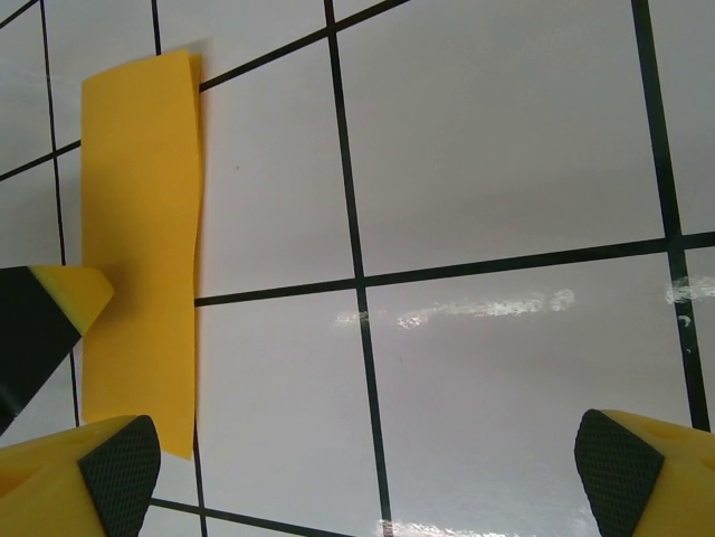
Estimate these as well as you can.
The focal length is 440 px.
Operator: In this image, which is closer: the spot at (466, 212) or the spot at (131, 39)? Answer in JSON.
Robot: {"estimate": "spot at (466, 212)"}
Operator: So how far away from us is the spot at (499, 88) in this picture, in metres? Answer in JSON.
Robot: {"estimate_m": 0.143}
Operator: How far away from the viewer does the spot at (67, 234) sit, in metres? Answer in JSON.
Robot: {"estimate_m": 0.261}
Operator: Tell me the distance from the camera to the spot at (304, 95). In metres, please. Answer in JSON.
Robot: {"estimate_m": 0.179}
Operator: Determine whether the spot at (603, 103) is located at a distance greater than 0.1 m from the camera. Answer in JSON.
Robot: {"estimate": true}
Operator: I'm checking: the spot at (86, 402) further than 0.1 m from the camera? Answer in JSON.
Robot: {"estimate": true}
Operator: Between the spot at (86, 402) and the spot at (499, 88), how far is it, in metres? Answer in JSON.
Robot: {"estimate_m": 0.269}
